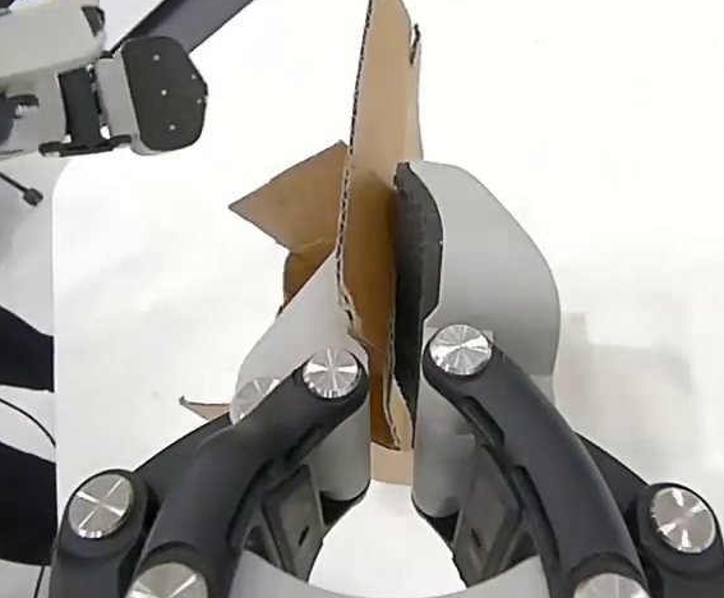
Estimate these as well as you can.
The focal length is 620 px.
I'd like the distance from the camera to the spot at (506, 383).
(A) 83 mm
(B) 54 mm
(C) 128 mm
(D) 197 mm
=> A
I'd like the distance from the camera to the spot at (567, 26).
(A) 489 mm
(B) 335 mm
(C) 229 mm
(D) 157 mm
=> B
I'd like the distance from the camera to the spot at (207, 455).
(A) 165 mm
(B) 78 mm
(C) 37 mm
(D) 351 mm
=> B
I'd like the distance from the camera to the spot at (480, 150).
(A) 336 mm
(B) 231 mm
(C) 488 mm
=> A
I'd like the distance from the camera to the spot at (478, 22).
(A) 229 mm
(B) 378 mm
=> B
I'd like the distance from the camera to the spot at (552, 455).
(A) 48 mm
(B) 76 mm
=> B
